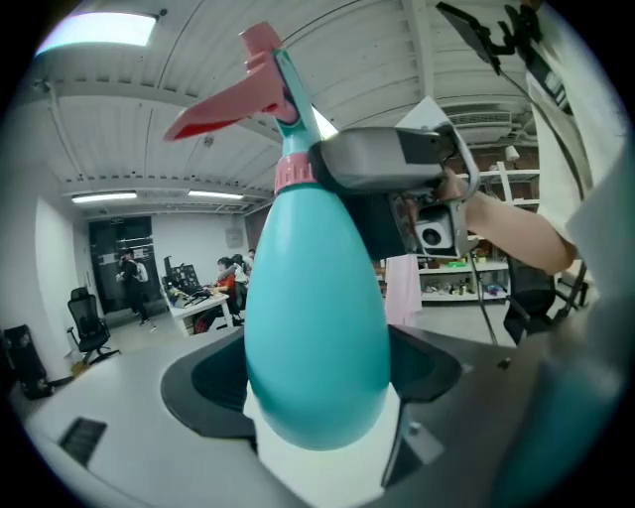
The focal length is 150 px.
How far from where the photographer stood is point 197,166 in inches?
83.64

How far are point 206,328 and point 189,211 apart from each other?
3683 millimetres

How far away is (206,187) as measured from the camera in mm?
2778

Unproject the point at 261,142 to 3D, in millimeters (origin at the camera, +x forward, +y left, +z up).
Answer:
(2035, 893, 1827)

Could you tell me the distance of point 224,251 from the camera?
4.740 metres

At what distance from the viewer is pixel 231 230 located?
16.347ft

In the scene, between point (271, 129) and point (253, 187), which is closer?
point (271, 129)

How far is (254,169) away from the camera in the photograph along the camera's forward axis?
9.335ft

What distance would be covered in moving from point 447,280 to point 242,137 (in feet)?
13.514

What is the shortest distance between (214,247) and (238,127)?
4.158 m

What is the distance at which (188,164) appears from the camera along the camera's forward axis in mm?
1944

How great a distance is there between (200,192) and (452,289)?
485.7 cm

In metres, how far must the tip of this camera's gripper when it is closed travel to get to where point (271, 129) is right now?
2.539

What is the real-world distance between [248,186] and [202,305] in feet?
10.474

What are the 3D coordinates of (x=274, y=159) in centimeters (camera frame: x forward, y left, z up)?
(262.9, 83.0, 188.5)

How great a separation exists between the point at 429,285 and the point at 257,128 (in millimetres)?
3510

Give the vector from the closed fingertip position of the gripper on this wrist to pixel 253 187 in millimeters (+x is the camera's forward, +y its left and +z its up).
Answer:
(3640, 1733, 1900)

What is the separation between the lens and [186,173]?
7.099 feet

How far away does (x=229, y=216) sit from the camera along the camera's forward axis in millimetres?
4938

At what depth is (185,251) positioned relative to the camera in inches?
143.74

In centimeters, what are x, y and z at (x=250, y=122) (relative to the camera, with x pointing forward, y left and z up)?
(145.0, 83.5, 167.7)
